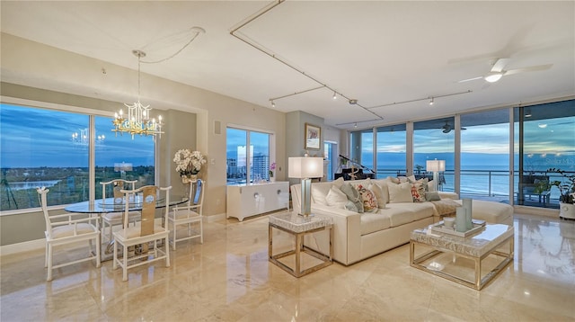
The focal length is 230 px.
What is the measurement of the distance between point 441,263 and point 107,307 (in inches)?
142

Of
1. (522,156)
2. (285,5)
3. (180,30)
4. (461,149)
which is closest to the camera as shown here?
(285,5)

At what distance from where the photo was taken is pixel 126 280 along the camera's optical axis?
2492mm

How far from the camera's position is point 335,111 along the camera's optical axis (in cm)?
662

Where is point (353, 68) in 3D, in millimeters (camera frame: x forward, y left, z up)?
(3656, -1037, 1446)

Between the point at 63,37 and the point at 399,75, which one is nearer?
the point at 63,37

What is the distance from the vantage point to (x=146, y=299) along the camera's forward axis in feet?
7.07

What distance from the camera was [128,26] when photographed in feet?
8.27

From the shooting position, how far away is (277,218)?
298cm

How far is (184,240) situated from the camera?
12.3ft

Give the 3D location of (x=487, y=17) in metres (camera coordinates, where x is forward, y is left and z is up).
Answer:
(2.35, -2.02, 1.45)

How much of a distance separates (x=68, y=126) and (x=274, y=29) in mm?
3791

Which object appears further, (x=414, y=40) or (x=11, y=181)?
(x=11, y=181)

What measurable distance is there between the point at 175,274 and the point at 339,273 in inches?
72.9

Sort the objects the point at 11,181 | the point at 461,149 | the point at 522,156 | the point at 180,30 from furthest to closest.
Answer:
the point at 461,149
the point at 522,156
the point at 11,181
the point at 180,30

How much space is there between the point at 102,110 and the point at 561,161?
964 cm

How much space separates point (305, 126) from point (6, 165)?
18.9ft

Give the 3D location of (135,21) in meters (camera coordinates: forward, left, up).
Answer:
(2.42, 1.58, 1.45)

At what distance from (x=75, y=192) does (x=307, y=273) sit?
404cm

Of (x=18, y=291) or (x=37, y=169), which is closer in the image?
(x=18, y=291)

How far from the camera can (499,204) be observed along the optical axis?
4.09 metres

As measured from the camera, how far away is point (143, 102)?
13.6 ft

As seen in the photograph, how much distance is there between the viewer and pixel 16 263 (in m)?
2.91
